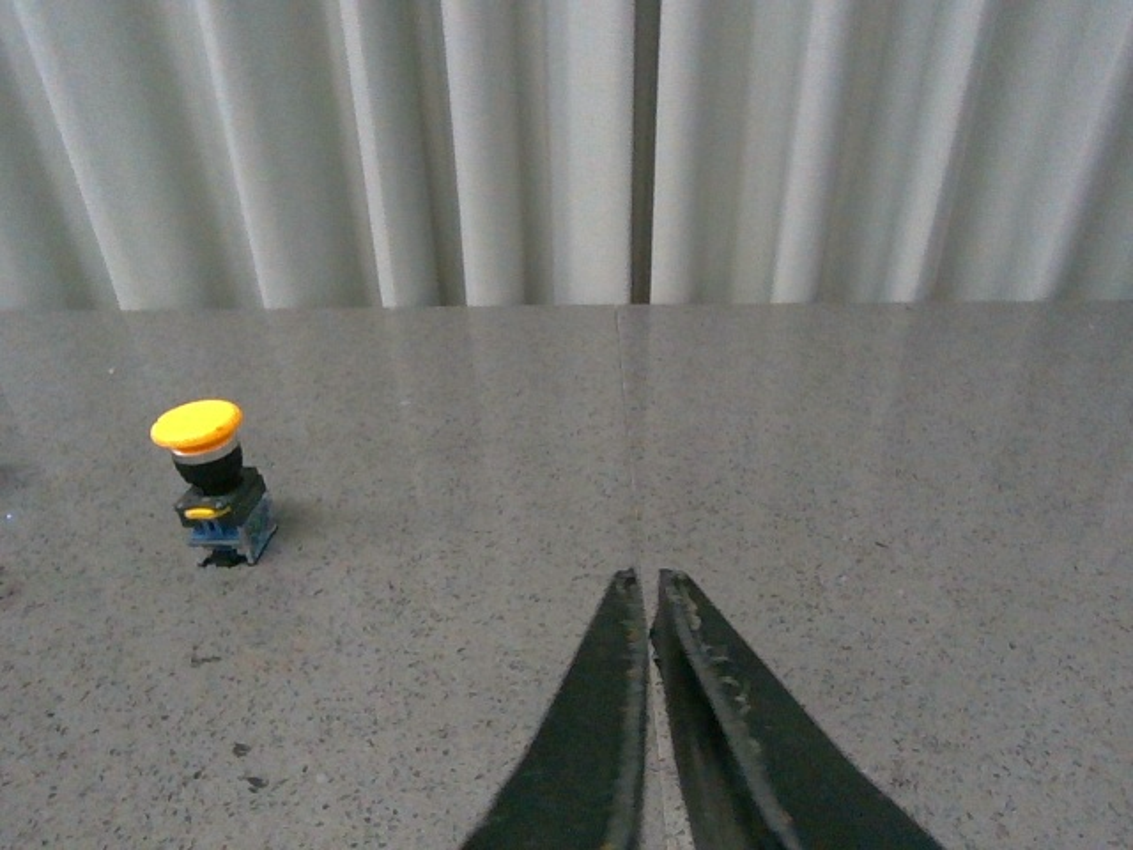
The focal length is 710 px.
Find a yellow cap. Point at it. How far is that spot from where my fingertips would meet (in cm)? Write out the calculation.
Where the fingertips would meet: pixel (622, 591), depth ≈ 10.0 cm
Yellow cap: pixel (199, 425), depth ≈ 31.4 cm
Ahead = object depth - fingertip depth = 31.4 - 10.0 = 21.4 cm
Right of the fingertips ≈ -17.3 cm
Down from the fingertips ≈ -2.6 cm
Total distance = sqrt(ahead^2 + right^2 + down^2) = sqrt(21.4^2 + (-17.3)^2 + (-2.6)^2) = 27.6 cm
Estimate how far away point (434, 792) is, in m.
0.24
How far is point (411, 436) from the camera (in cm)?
45.3
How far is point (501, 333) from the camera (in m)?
0.60
